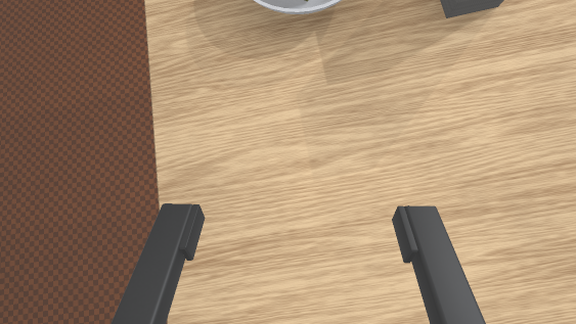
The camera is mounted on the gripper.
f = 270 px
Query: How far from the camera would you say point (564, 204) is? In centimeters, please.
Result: Point (564, 204) sits about 20.4 centimeters away.
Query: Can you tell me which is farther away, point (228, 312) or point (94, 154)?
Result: Point (94, 154) sits farther back.
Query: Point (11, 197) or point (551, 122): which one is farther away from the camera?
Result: Probably point (11, 197).
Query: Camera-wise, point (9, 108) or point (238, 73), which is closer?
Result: point (238, 73)
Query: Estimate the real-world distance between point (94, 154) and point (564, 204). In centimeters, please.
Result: Estimated: 138.8 centimeters.
